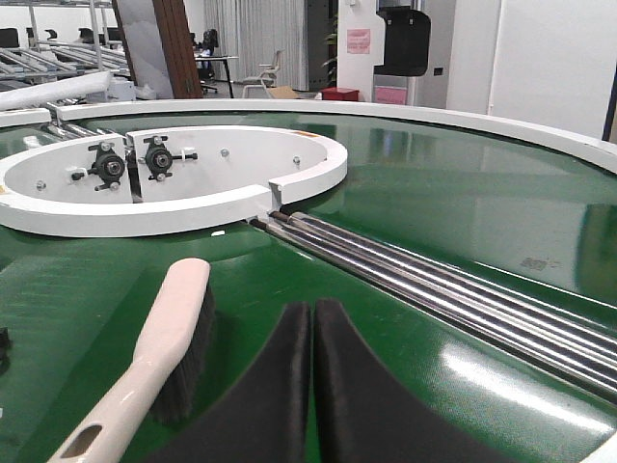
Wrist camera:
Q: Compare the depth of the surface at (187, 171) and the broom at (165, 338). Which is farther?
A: the surface at (187, 171)
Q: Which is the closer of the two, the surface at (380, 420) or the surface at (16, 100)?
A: the surface at (380, 420)
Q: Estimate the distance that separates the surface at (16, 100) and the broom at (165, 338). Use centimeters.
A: 174.3 cm
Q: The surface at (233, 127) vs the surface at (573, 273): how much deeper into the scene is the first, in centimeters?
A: 62.1 cm
